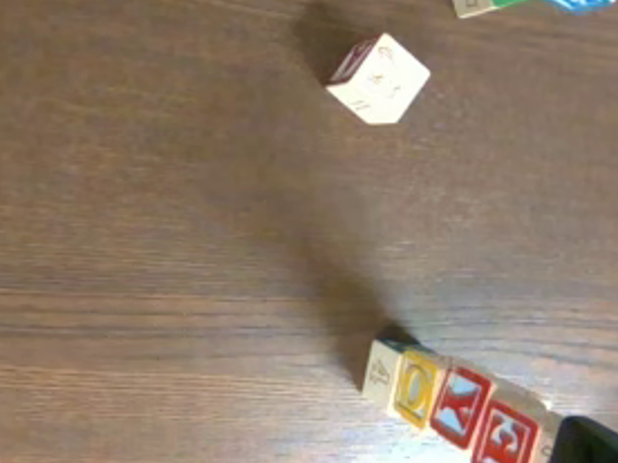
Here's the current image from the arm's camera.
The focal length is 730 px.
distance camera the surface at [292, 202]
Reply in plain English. The z-distance from the camera to the surface at [292, 202] is 36.2cm.
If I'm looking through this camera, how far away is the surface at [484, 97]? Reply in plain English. As far as I can tell, the surface at [484, 97] is 39.4cm from the camera.
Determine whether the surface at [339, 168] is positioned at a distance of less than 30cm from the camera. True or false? False.
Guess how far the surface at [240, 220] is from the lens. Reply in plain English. Measured from the camera, the surface at [240, 220] is 35.3cm away.
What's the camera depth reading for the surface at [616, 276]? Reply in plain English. As far as I can tell, the surface at [616, 276] is 43.7cm from the camera.
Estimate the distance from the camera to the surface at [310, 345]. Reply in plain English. Relative to the camera, the surface at [310, 345] sits at a depth of 37.4cm.
